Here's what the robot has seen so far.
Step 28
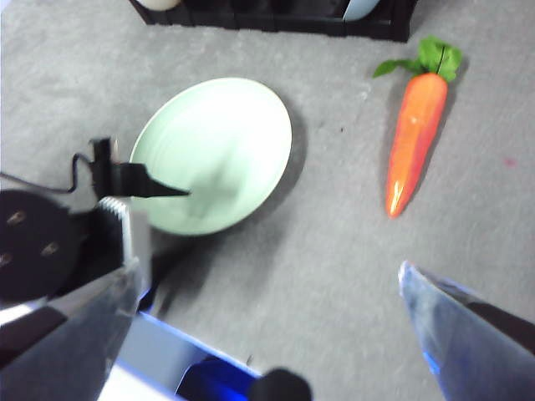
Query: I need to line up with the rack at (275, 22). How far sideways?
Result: 0.003 meters right
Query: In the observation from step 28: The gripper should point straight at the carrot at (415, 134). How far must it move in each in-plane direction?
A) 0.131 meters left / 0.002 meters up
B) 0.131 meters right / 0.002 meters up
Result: B
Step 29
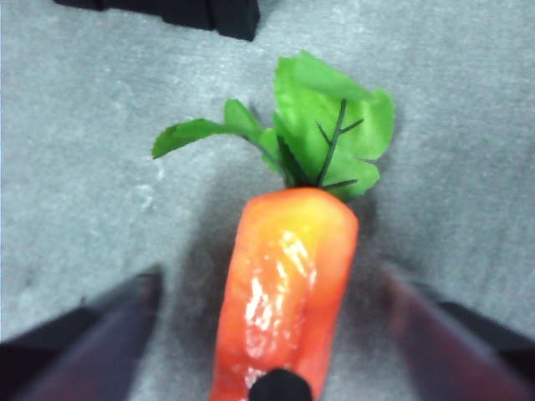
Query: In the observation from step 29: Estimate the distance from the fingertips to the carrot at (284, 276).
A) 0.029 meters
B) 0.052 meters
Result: A
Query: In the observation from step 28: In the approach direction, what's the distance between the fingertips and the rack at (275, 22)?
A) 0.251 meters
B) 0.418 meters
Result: B
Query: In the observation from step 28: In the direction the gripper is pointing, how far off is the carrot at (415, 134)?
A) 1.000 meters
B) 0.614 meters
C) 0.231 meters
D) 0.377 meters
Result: C
